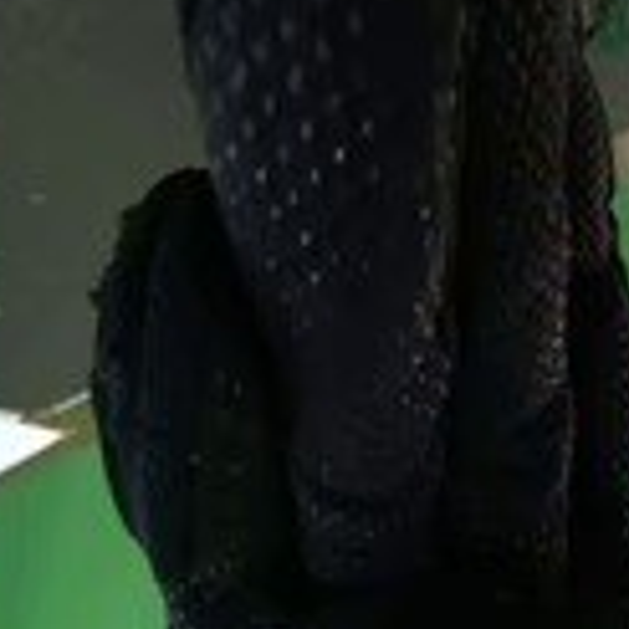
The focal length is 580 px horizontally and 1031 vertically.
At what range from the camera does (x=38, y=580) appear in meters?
1.343

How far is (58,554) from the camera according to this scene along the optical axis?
1.343 m

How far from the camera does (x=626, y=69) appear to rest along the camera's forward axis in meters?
0.289

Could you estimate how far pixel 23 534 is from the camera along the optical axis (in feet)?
4.444

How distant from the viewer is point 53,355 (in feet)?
1.038

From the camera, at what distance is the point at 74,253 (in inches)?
9.58
